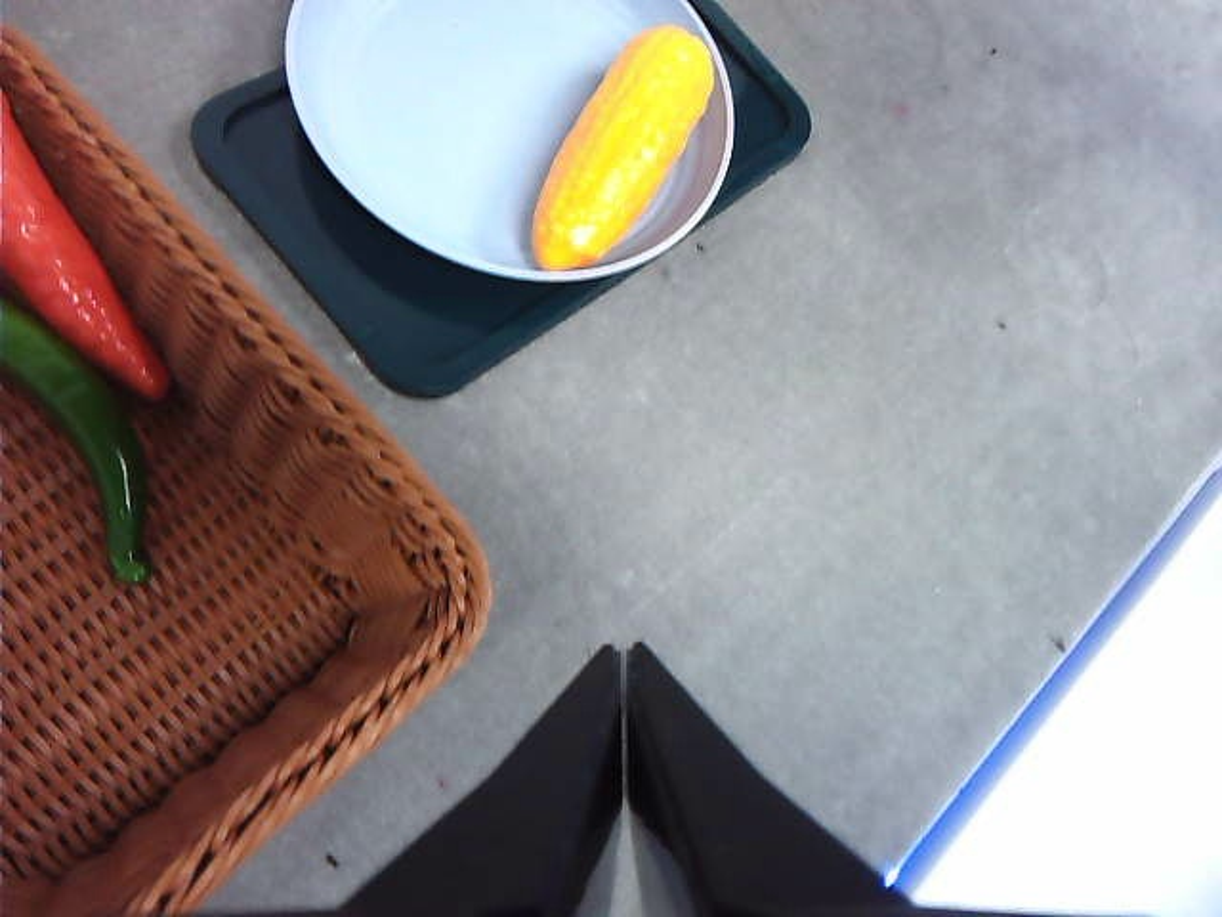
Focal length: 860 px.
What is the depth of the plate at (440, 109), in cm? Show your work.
True size ≈ 19.2 cm
Edges: (310, 140), (732, 140)
Size in pixels = 732 − 310 = 422 px
Distance from the camera = focal length × true size ÷ size in pixels = 860 × 19.2 ÷ 422 = 39.1 cm
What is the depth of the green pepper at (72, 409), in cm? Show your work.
True size ≈ 8.8 cm
Edges: (16, 307), (142, 534)
Size in pixels = √((142 − 16)² + (534 − 307)²) = 260 px
Distance from the camera = focal length × true size ÷ size in pixels = 860 × 8.8 ÷ 260 = 29.1 cm
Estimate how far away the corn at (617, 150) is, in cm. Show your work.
True size ≈ 4.7 cm
Edges: (575, 124), (663, 179)
Size in pixels = √((663 − 575)² + (179 − 124)²) = 104 px
Distance from the camera = focal length × true size ÷ size in pixels = 860 × 4.7 ÷ 104 = 38.9 cm
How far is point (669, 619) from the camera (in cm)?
36.2
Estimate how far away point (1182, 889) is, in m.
0.377
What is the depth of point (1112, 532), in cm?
43.3
